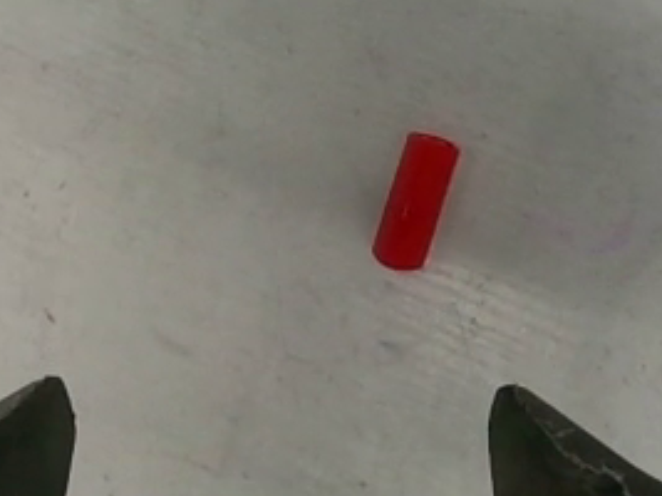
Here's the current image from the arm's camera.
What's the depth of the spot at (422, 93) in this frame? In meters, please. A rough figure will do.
Maybe 0.22 m.
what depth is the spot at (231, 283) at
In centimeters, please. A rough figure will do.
The depth is 25 cm.
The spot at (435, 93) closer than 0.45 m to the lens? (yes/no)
yes
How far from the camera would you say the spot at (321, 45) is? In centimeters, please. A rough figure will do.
23 cm, roughly.
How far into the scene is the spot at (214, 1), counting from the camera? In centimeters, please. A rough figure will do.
That's 23 cm.
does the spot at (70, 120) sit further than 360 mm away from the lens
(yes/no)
no
